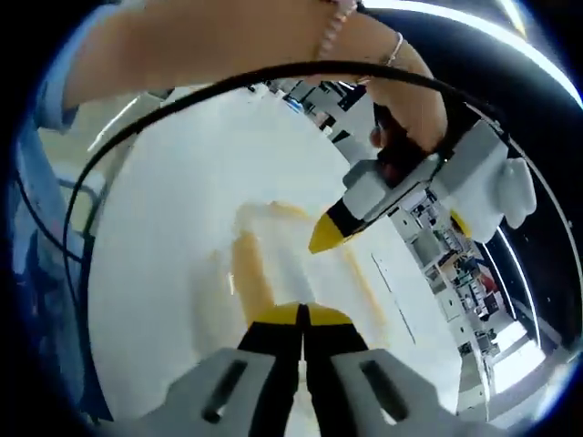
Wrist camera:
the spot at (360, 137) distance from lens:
2.85 m
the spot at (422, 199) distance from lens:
2.21 m
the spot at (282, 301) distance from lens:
0.22 m
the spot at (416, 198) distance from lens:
2.22 m
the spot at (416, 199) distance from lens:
2.23 m
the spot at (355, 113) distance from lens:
2.99 m
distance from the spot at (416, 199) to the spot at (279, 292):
2.56 m
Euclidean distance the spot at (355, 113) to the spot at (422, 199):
1.95 m
